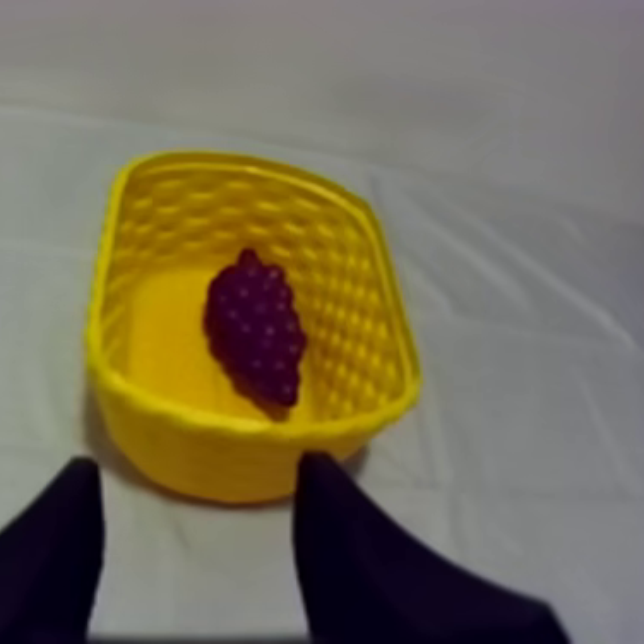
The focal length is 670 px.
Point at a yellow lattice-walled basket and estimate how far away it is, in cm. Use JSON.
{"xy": [144, 187], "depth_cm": 42.8}
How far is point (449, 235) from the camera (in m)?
0.610
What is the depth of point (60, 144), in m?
0.583
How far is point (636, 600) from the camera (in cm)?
38.8
